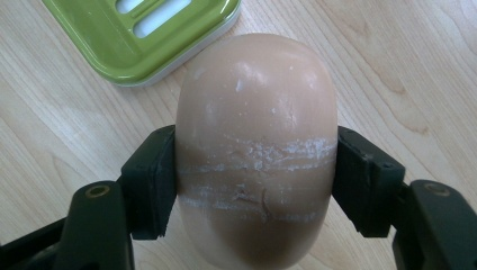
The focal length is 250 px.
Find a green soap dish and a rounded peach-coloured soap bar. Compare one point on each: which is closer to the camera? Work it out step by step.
Green soap dish: pixel (136, 37), depth ≈ 15.1 cm
Rounded peach-coloured soap bar: pixel (257, 125), depth ≈ 7.4 cm
Depths: 7.4 < 15.1
Closer: rounded peach-coloured soap bar
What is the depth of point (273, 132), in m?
0.074
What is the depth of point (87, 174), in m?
0.171
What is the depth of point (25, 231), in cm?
17.6
